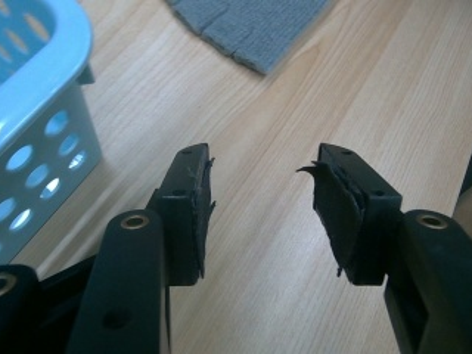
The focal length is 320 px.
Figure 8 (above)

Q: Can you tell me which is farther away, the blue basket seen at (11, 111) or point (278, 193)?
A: point (278, 193)
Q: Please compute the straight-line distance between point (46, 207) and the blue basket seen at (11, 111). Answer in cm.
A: around 7.2cm
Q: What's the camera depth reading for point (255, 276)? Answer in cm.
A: around 15.1cm
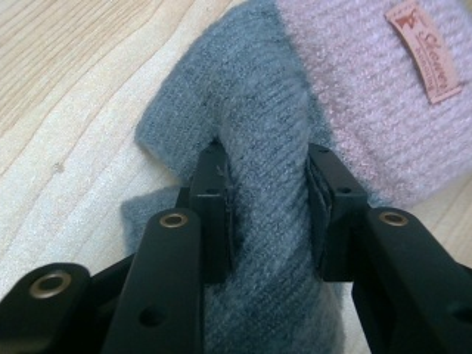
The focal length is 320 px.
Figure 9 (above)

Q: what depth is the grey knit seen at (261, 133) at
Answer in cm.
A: around 9.0cm
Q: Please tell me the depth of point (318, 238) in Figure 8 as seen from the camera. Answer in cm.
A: around 16.3cm
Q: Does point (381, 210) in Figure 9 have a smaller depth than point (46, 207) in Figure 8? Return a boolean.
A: true
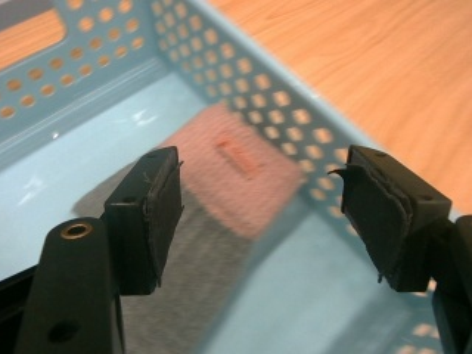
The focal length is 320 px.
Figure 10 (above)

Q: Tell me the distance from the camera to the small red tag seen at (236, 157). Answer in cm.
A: around 19.5cm
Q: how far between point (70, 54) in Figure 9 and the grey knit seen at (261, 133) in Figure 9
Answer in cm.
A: around 9.5cm
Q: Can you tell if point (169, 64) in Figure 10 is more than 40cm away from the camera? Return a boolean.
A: false
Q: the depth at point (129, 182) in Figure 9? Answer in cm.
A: around 11.8cm
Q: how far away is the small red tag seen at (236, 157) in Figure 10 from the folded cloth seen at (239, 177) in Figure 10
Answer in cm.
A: around 1.3cm
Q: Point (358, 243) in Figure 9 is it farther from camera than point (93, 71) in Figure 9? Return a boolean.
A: false
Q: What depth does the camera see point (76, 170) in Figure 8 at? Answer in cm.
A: around 13.7cm
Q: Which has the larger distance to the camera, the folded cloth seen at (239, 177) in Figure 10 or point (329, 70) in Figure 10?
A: point (329, 70) in Figure 10
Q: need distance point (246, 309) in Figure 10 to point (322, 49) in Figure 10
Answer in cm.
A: around 23.1cm
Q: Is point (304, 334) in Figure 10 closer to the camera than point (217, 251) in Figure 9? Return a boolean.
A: false
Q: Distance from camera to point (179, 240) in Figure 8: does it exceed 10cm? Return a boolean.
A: false
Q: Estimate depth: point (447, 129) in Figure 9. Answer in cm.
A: around 9.7cm
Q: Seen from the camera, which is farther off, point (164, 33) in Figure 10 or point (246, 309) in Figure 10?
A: point (164, 33) in Figure 10
